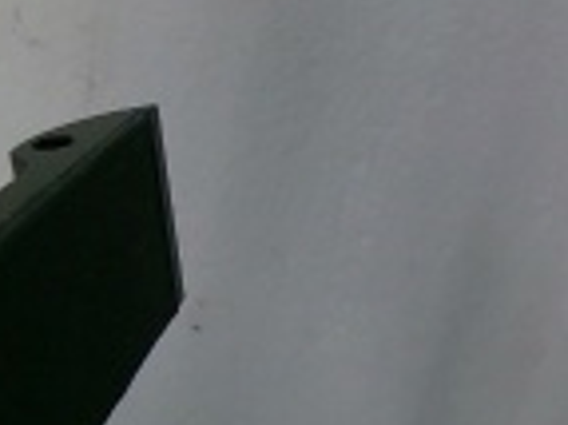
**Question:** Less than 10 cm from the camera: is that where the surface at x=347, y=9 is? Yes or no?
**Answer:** no

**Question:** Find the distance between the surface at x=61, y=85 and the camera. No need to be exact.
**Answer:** 25 cm

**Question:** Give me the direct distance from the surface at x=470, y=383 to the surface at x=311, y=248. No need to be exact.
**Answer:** 6 cm

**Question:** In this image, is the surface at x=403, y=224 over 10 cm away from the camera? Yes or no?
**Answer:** yes

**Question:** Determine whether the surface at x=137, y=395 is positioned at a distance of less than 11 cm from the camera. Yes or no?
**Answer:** no

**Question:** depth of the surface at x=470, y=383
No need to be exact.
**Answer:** 24 cm

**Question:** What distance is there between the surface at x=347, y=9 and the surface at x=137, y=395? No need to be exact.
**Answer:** 13 cm

